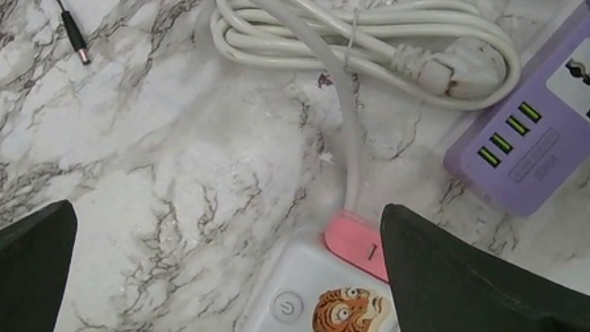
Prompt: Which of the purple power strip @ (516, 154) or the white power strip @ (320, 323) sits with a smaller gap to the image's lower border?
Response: the white power strip

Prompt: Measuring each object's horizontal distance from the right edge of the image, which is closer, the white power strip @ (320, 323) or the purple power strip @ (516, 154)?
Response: the purple power strip

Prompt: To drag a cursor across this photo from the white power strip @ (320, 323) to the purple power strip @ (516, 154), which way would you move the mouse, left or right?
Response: right

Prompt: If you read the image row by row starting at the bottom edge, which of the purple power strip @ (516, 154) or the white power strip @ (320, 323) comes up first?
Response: the white power strip

